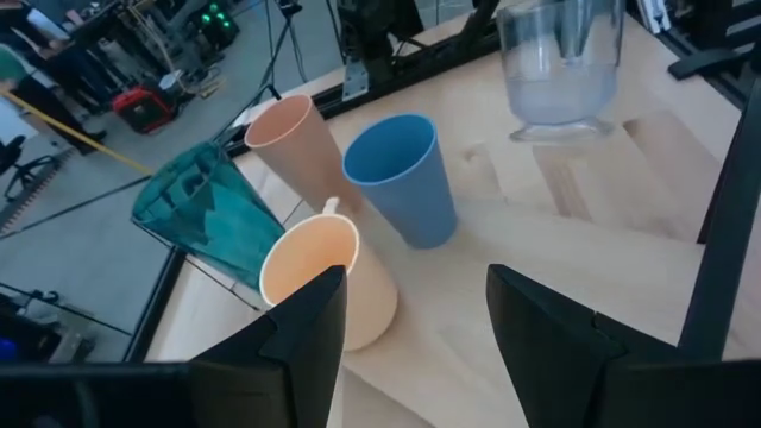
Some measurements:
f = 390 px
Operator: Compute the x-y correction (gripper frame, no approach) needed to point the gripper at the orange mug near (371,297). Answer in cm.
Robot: 2.0 left, 9.8 down
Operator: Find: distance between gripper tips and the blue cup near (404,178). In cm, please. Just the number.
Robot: 17.6
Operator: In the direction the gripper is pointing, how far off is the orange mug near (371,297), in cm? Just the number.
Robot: 15.1
